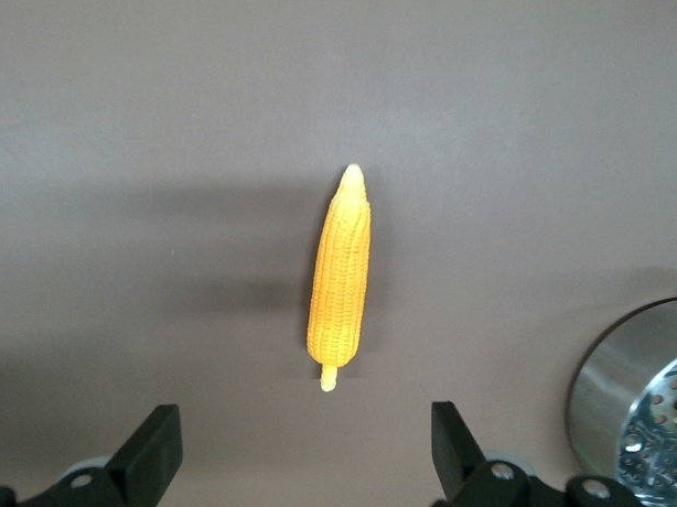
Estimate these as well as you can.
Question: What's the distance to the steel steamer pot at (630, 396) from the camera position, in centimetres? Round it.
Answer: Close to 36cm.

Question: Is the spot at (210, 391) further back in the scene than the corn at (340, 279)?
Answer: Yes.

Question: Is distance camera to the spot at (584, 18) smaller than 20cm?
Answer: No.

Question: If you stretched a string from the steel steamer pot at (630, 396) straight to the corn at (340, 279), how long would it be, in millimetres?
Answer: approx 264mm

